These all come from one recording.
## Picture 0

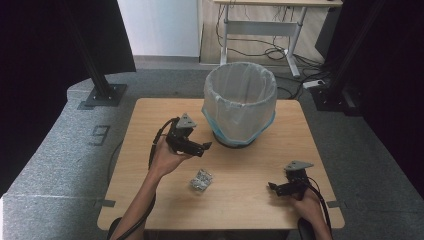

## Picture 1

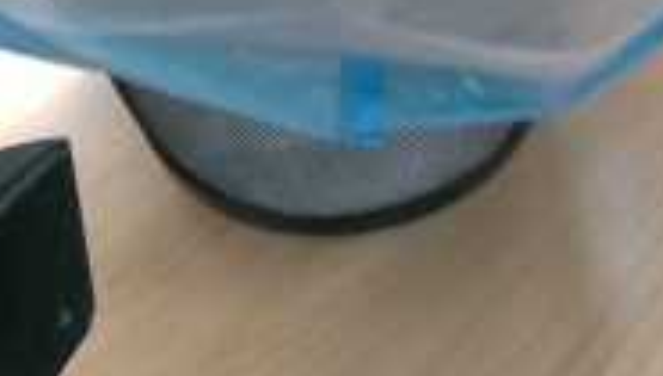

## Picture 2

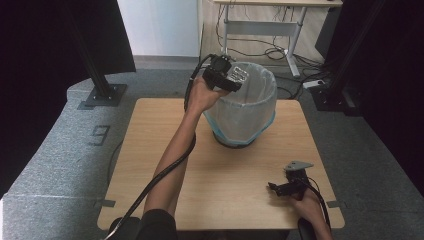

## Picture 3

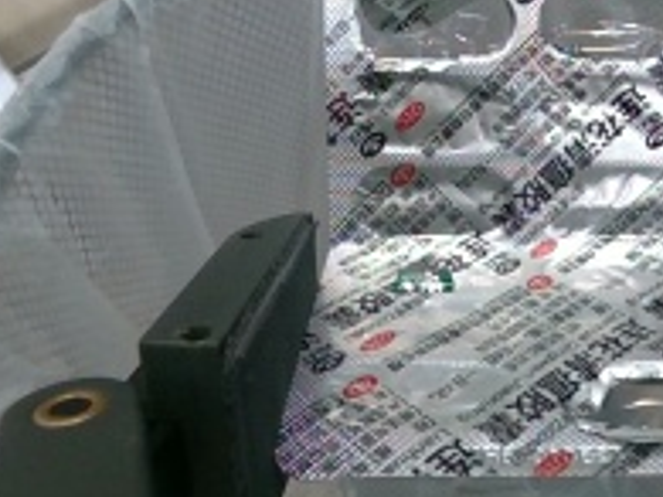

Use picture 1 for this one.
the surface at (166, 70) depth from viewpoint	0.213 m
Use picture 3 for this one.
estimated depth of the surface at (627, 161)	0.119 m
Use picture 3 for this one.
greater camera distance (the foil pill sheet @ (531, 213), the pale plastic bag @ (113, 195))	The pale plastic bag
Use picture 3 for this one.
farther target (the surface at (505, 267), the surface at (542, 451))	The surface at (505, 267)
